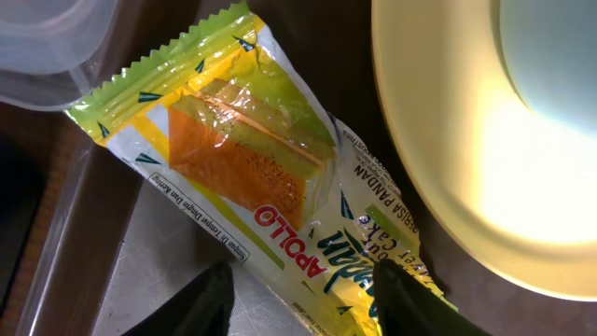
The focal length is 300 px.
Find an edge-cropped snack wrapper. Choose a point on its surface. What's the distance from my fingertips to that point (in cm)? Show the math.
Where the fingertips would meet: pixel (298, 276), depth ≈ 9.5 cm
Edge-cropped snack wrapper: pixel (210, 117), depth ≈ 8.8 cm
Ahead = object depth − fingertip depth = 8.8 − 9.5 = -0.7 cm
Right of the fingertips ≈ -2.5 cm
Down from the fingertips ≈ -4.9 cm
Total distance = √(ahead² + right² + down²) = √((-0.7)² + (-2.5)² + (-4.9)²) = 5.5 cm
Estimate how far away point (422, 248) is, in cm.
11.6
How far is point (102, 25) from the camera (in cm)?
8.3
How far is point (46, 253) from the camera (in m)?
0.092
